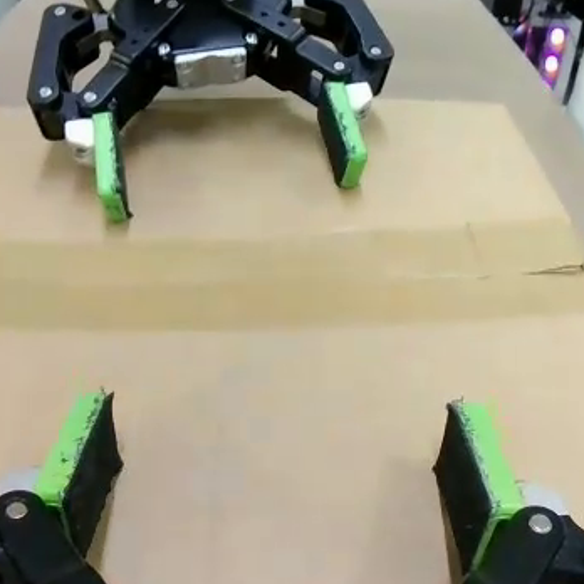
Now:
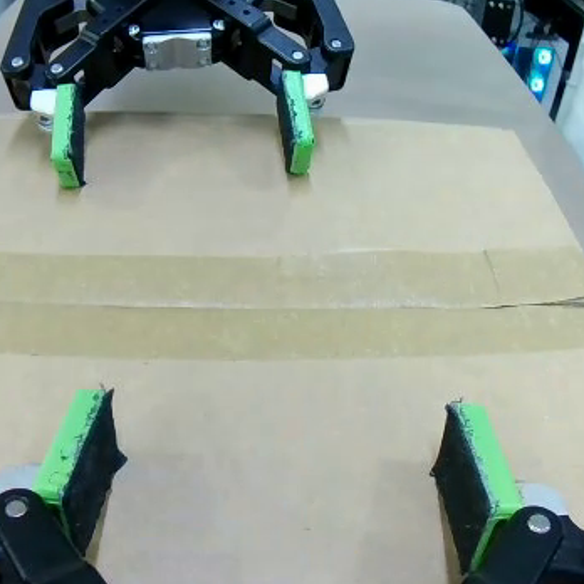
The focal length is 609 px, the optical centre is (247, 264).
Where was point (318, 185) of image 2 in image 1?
moved
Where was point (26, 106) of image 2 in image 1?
moved
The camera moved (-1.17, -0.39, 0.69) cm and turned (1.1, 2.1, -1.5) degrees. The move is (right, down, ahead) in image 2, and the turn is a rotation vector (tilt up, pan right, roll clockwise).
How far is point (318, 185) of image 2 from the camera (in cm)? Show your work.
Same point in image 1: it moved, so can't triangulate
Depth by eye ≈ 23.7 cm
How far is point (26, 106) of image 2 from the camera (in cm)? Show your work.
Same point in image 1: it moved, so can't triangulate
Depth by eye ≈ 24.6 cm
